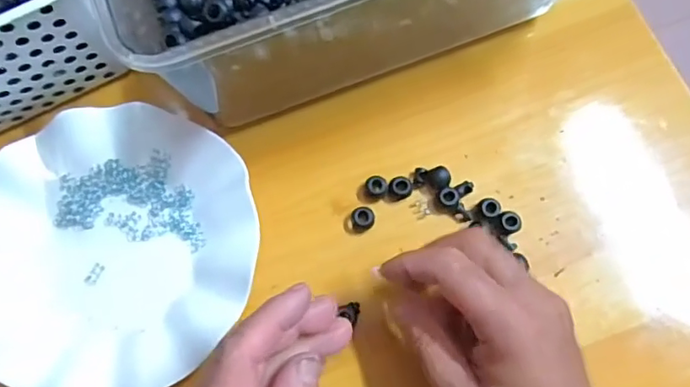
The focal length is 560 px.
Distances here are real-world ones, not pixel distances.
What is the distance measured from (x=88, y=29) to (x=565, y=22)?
327 millimetres

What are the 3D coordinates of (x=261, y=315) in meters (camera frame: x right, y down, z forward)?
(-0.037, 0.054, 0.249)

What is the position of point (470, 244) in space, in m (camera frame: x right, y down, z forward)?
(0.066, 0.027, 0.301)

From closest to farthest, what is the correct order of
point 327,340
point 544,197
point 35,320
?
point 327,340, point 35,320, point 544,197

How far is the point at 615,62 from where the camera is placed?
1.329 feet

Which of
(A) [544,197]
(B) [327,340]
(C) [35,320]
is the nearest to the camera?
(B) [327,340]

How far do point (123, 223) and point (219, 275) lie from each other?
0.08 m

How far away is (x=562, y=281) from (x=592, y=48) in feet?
0.56

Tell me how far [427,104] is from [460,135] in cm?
3.1

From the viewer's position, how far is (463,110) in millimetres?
391

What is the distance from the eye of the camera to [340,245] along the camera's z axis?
0.37 m

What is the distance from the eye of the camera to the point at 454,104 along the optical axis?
39.1 cm

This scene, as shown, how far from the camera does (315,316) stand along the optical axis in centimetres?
28.7

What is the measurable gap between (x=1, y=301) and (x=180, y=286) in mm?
107

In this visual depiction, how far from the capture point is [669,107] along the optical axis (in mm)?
395

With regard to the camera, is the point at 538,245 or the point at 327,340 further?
the point at 538,245

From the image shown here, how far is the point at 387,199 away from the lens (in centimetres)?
37.6

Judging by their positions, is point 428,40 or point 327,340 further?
point 428,40

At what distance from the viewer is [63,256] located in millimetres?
362

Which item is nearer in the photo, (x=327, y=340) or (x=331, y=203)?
(x=327, y=340)

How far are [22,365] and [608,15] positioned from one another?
1.480 ft

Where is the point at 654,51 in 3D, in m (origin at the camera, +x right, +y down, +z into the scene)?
(0.220, -0.101, 0.404)

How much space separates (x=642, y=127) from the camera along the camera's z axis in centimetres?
39.5
